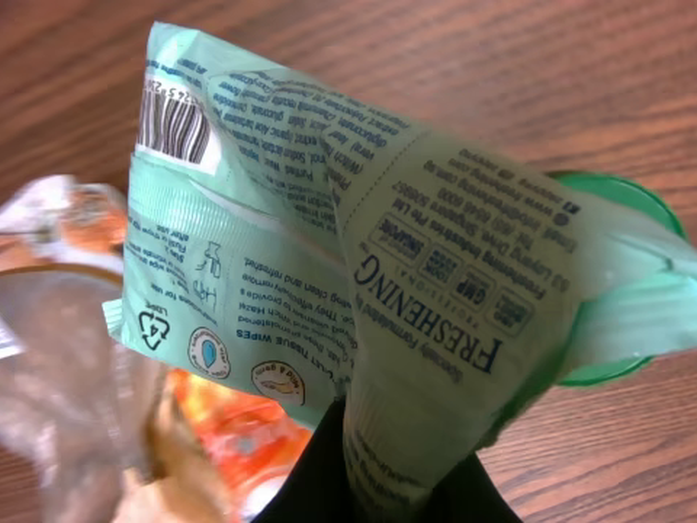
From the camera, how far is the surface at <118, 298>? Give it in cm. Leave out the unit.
18.8

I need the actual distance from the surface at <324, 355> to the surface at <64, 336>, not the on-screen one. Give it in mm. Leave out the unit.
132

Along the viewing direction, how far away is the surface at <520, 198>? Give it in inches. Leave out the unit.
2.8

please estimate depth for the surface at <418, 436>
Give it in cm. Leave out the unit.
6.7

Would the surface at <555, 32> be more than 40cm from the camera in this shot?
nope

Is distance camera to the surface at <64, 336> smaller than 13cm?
nope

